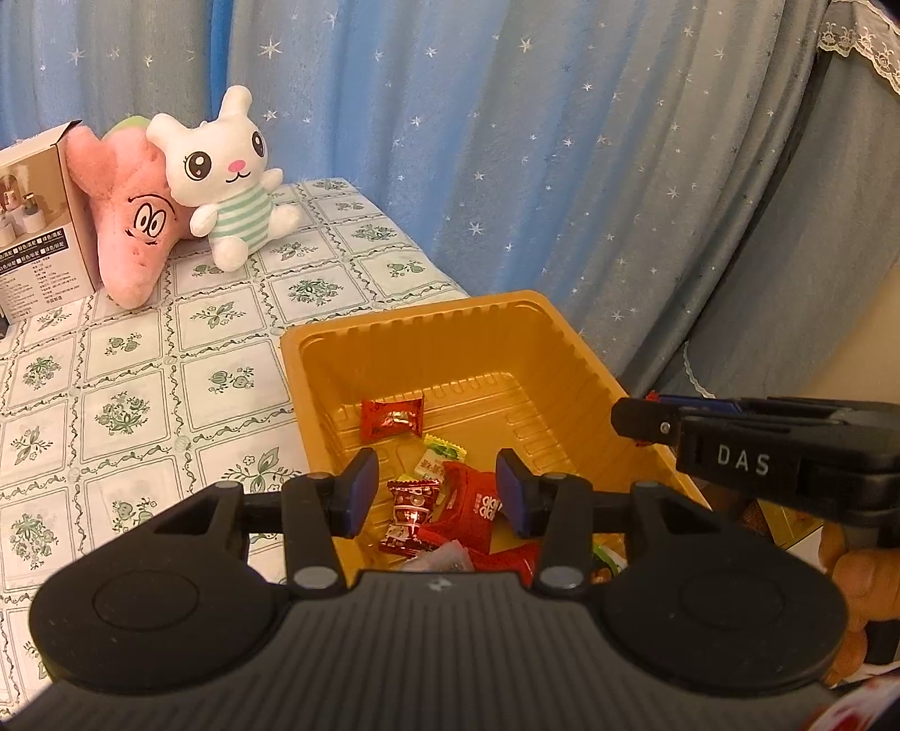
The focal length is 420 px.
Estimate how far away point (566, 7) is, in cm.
48.9
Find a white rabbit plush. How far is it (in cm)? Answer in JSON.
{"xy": [217, 174], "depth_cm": 34.1}
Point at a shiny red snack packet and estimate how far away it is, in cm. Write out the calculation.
Pixel: (382, 420)
Edge pixels: (361, 421), (422, 420)
Span in pixels = sqrt((422 - 361)^2 + (421 - 420)^2) = 61 px
Real span: about 4.4 cm
Depth = focal length * real span / span in pixels = 420 * 4.4 / 61 = 30.3 cm
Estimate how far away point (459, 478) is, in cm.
25.7
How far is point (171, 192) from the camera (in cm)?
33.6
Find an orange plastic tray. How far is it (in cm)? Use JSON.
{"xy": [501, 371], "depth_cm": 36.2}
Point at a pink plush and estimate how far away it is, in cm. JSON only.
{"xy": [120, 171], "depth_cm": 30.8}
